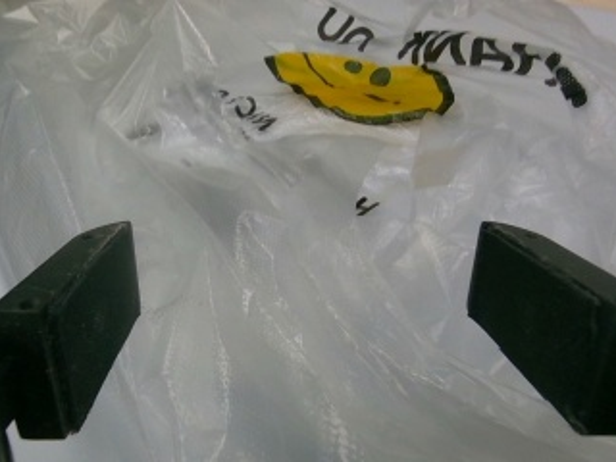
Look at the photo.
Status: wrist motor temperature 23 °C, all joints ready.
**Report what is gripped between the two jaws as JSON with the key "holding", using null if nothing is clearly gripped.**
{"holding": null}

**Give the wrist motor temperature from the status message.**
23 °C

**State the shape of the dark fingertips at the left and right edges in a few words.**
Blocky and roughly rectangular

**camera to the bag @ (335, 239) distance pls**
around 17.0 cm

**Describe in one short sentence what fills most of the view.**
A crumpled, translucent white plastic bag fills most of the view.

